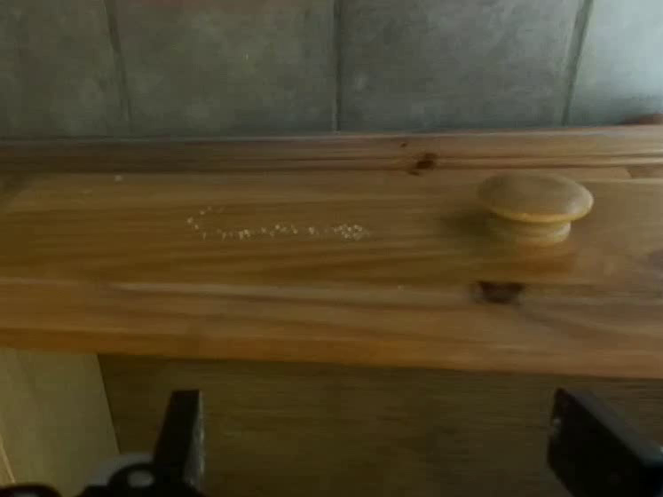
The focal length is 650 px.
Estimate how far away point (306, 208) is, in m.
0.31
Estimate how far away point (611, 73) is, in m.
0.85
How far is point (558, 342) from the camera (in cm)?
21.4
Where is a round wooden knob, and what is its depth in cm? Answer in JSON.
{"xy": [533, 201], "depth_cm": 25.8}
